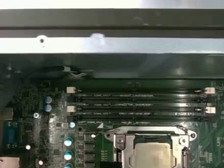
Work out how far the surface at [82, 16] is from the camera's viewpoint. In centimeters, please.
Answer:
approx. 8.4 cm
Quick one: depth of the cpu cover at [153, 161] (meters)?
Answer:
approx. 0.219 m
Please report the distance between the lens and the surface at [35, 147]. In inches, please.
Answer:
approx. 8.7 in
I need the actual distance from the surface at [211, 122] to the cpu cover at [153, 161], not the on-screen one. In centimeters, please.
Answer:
approx. 7.9 cm
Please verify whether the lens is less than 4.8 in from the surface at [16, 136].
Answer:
no
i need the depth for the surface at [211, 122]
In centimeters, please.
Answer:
approx. 23.5 cm
